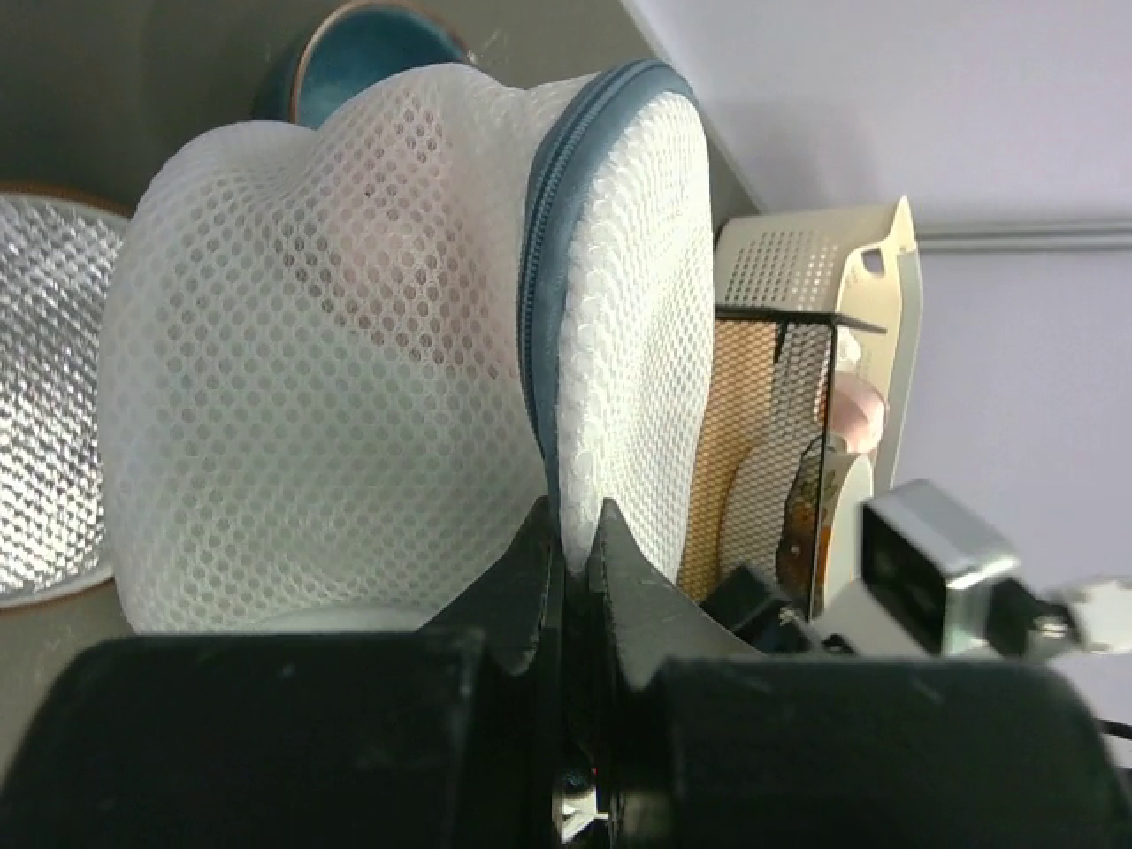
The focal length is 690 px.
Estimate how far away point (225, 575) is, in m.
0.13
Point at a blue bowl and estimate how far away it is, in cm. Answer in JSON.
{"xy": [363, 43], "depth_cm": 33.0}
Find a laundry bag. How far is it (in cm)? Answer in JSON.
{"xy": [414, 317], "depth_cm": 12.8}
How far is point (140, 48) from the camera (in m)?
0.29
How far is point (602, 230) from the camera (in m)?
0.11
